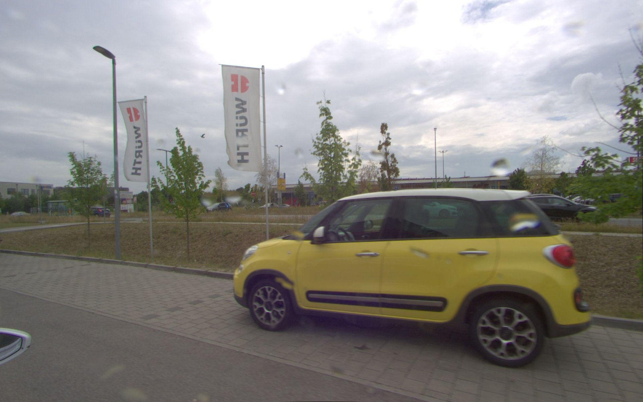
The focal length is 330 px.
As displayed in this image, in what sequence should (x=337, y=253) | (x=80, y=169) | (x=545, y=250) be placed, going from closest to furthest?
(x=545, y=250)
(x=337, y=253)
(x=80, y=169)

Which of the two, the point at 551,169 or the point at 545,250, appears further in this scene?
the point at 551,169

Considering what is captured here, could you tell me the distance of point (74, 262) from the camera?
370 inches

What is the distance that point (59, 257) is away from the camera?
10.3m

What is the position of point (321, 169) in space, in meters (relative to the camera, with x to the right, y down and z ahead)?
(-0.01, -1.23, 10.99)

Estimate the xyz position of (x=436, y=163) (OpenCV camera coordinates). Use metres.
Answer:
(15.11, -5.47, 43.50)

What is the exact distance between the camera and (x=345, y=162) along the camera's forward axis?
33.7ft

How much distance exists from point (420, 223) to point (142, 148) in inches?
660

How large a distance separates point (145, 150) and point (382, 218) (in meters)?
16.3

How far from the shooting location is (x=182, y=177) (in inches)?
531

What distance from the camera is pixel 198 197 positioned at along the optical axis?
43.4 ft

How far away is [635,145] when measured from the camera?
7140 millimetres

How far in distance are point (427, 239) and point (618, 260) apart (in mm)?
9970

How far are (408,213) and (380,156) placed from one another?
15811 mm

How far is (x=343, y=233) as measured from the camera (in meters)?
3.90

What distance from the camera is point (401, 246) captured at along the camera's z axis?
3.46 meters

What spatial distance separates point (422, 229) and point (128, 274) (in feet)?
23.2

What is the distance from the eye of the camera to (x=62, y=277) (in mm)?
7333

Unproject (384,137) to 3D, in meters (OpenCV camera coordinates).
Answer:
(3.67, -3.91, 19.19)

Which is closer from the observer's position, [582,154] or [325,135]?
[582,154]

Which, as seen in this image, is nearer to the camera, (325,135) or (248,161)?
(325,135)

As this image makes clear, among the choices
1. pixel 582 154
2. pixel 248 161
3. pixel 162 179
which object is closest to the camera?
pixel 582 154

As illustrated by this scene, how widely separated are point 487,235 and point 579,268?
0.88 meters
